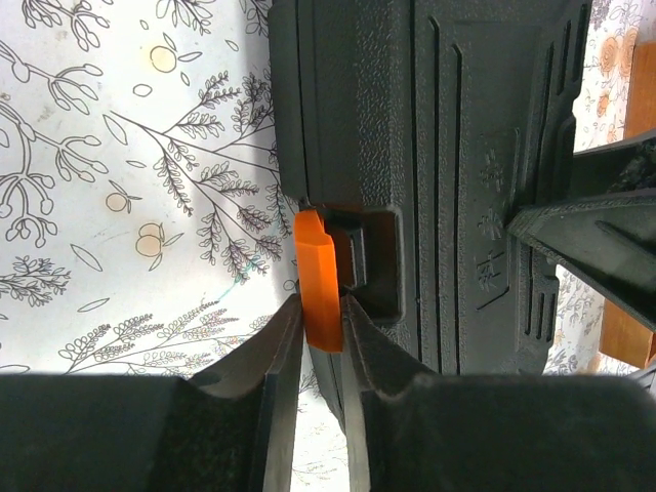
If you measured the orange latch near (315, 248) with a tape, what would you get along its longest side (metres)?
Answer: 0.049 metres
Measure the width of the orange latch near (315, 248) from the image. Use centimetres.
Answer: 1.2 centimetres
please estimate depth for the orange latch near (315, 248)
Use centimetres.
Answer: 12.5 centimetres
